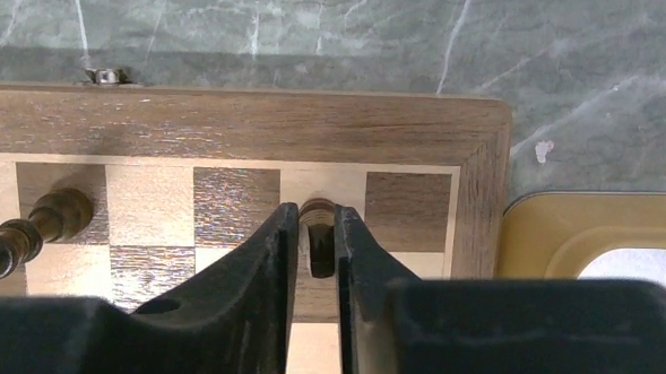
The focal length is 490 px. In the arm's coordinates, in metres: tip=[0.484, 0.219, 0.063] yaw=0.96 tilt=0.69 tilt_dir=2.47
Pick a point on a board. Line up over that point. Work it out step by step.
Board: at (184, 161)
Spot straight below the gripper: (316, 194)
Offset right in the picture: about -0.047 m
Offset up in the picture: about 0.013 m
Picture right, in the arm's axes = (cos(yaw), sin(yaw)) = (cos(0.96), sin(0.96)) = (0.574, 0.819)
Picture up, in the arm's axes = (-sin(yaw), cos(yaw)) = (-0.819, 0.574)
Move = offset right * picture right + offset up * picture up = -0.047 * (0.574, 0.819) + 0.013 * (-0.819, 0.574) = (-0.038, -0.031) m
Goal = tip + move = (0.484, 0.219) + (-0.038, -0.031) = (0.446, 0.188) m
Length of the move = sqrt((-0.038)^2 + (-0.031)^2) = 0.049 m
Lined up before the move (within 0.02 m)? 0.049 >= 0.02, so no
